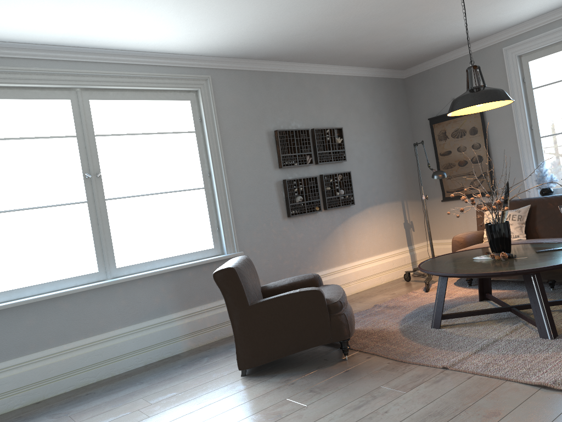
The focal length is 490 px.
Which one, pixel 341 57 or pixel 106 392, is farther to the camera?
pixel 341 57

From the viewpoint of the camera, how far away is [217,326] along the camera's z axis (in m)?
4.64

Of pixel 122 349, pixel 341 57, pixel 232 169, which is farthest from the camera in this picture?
pixel 341 57

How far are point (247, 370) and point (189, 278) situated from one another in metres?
1.26

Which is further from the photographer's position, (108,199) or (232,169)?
(232,169)

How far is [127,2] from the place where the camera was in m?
3.41

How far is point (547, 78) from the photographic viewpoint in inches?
213

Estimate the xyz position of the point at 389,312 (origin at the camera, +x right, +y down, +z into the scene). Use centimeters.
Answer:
(101, 97, 453)

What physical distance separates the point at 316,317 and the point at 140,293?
1707 millimetres

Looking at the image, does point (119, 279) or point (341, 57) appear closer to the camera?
point (119, 279)

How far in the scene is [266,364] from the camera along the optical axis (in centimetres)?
367

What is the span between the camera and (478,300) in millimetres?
4491

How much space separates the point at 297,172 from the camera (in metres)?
5.47

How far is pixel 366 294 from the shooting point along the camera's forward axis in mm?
5597

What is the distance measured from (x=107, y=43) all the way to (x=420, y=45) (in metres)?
3.49

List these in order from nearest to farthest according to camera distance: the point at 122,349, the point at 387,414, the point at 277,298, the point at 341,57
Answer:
the point at 387,414, the point at 277,298, the point at 122,349, the point at 341,57

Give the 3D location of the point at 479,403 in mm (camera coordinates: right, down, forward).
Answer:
(1013, 998, 2485)

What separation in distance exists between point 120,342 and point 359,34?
367cm

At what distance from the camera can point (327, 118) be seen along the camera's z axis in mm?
5845

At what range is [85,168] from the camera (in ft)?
13.5

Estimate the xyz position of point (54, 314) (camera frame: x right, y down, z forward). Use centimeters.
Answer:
(-178, 84, 383)

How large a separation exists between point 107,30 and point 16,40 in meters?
0.68

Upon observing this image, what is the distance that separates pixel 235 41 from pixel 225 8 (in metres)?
0.75
